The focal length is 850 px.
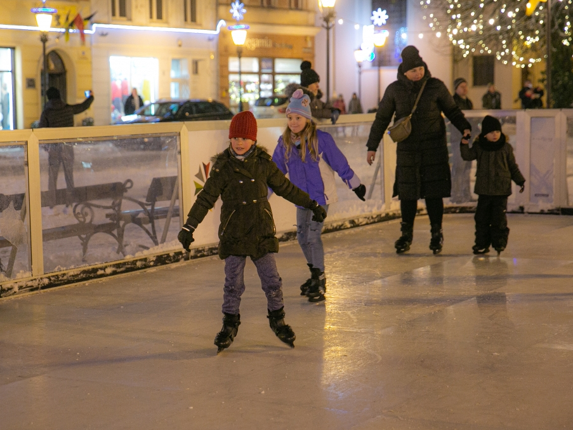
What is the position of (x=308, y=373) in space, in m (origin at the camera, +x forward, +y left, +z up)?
(4.89, -0.13, -0.91)

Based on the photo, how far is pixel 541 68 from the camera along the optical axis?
40404mm

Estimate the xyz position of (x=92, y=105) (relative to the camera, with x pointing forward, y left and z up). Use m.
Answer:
(32.93, 7.54, 4.28)

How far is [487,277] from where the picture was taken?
7610mm

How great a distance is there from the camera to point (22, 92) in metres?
29.6

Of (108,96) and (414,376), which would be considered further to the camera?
(108,96)

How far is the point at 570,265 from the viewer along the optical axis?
8.11 meters

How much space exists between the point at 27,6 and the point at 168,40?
8.37 meters

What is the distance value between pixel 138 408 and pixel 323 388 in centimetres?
100

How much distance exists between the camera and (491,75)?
4315 cm

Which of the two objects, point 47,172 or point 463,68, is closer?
point 47,172

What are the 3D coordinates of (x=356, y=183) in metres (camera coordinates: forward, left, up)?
(6.75, -0.56, 0.25)

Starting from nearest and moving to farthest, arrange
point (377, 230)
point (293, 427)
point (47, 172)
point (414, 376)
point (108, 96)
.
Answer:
1. point (293, 427)
2. point (414, 376)
3. point (47, 172)
4. point (377, 230)
5. point (108, 96)

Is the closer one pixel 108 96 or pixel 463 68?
pixel 108 96

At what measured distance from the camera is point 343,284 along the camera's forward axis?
294 inches

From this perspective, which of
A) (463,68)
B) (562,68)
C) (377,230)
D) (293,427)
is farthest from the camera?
(463,68)

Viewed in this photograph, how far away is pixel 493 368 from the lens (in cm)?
491

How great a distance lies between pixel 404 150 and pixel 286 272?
6.11 feet

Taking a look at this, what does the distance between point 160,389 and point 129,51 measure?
3173cm

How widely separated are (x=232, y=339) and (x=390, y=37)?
42641 millimetres

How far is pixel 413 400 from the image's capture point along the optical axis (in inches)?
171

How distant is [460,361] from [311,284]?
6.54ft

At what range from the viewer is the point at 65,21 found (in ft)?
99.5
